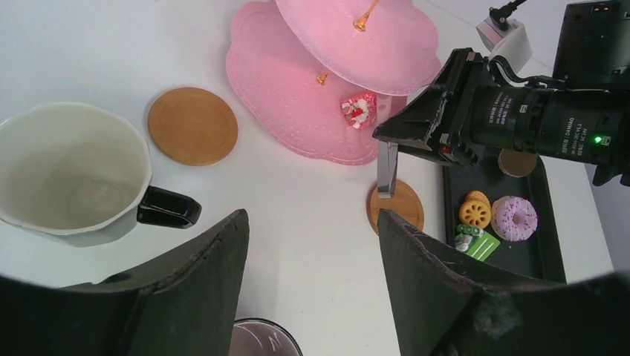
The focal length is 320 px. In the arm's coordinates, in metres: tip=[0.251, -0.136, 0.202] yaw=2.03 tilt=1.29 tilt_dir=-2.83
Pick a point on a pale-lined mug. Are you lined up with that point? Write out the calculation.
Pale-lined mug: at (70, 178)
Going straight down, the gripper lands at: (226, 263)
Offset right in the image: about -0.136 m
Offset up in the image: about 0.057 m
Image right, in the arm's axes = (cos(yaw), sin(yaw)) = (cos(2.03), sin(2.03)) = (-0.443, 0.896)
Image up, in the arm's axes = (-sin(yaw), cos(yaw)) = (-0.896, -0.443)
Move = offset right * image right + offset up * image up = -0.136 * (-0.443, 0.896) + 0.057 * (-0.896, -0.443) = (0.009, -0.147) m
Goal = tip + move = (0.251, -0.136) + (0.009, -0.147) = (0.260, -0.283) m
Length of the move = sqrt(0.009^2 + (-0.147)^2) = 0.147 m
Lined up (within 0.02 m)? 0.147 >= 0.02, so no
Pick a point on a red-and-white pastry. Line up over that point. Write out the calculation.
Red-and-white pastry: at (358, 110)
Going straight down, the gripper lands at: (226, 263)
Offset right in the image: about 0.149 m
Offset up in the image: about 0.205 m
Image right, in the arm's axes = (cos(yaw), sin(yaw)) = (cos(2.03), sin(2.03)) = (-0.443, 0.896)
Image up, in the arm's axes = (-sin(yaw), cos(yaw)) = (-0.896, -0.443)
Move = offset right * image right + offset up * image up = 0.149 * (-0.443, 0.896) + 0.205 * (-0.896, -0.443) = (-0.250, 0.043) m
Goal = tip + move = (0.251, -0.136) + (-0.250, 0.043) = (0.001, -0.093) m
Length of the move = sqrt((-0.250)^2 + 0.043^2) = 0.254 m
Lined up to begin with (within 0.02 m)? 0.254 >= 0.02, so no
